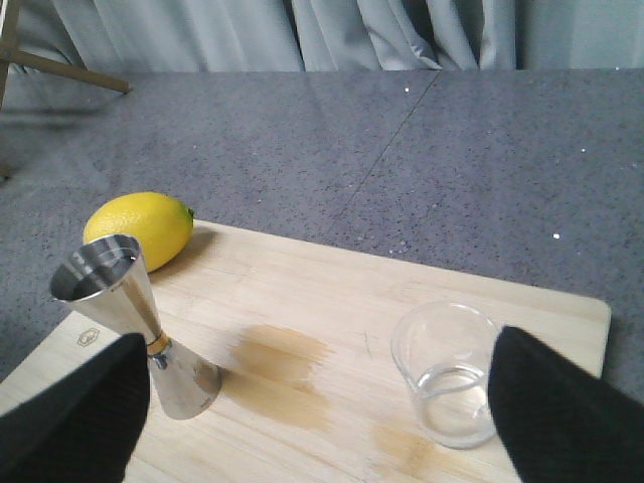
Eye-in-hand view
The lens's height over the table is 0.28 m.
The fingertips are 0.18 m off the table.
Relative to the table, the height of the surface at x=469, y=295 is 0.02 m.
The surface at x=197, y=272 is 0.02 m above the table.
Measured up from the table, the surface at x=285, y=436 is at 0.02 m.
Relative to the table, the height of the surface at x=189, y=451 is 0.02 m.
